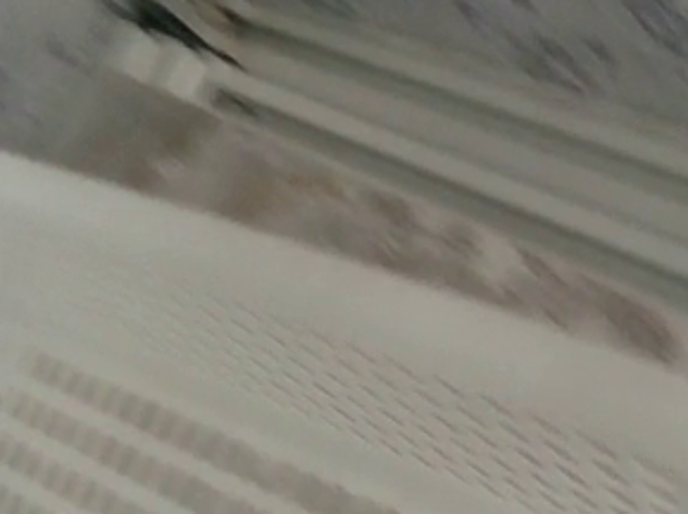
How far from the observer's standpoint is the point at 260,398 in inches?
11.35

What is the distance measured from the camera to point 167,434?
0.311 meters

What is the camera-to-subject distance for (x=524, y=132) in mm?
326

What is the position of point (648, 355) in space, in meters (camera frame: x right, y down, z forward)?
(0.084, 0.027, 0.247)

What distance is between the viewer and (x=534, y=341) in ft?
0.507

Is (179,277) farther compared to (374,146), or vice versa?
(374,146)

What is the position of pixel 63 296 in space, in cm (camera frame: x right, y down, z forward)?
(-9.7, 1.4, 33.8)

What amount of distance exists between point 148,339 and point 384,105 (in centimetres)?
12.5

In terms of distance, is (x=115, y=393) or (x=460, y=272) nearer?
(x=460, y=272)

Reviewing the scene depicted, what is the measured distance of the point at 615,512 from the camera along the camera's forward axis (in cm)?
19.0

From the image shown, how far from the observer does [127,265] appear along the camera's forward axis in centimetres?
21.7

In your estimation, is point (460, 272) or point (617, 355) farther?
point (460, 272)

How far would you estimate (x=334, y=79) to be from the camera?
1.240ft

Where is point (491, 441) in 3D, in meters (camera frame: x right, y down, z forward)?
(0.031, 0.039, 0.194)

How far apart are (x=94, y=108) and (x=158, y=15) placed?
5.0cm

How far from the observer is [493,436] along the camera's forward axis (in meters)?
0.189

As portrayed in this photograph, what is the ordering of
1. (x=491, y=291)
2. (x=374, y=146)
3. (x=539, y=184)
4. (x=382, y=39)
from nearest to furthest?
(x=491, y=291) < (x=539, y=184) < (x=374, y=146) < (x=382, y=39)

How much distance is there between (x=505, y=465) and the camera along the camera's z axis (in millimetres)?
205

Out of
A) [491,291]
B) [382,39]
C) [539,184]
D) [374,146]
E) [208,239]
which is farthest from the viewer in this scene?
[382,39]

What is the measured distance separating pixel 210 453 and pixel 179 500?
1.8cm

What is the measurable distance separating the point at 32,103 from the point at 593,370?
1.094 feet

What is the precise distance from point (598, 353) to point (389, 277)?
0.043 metres
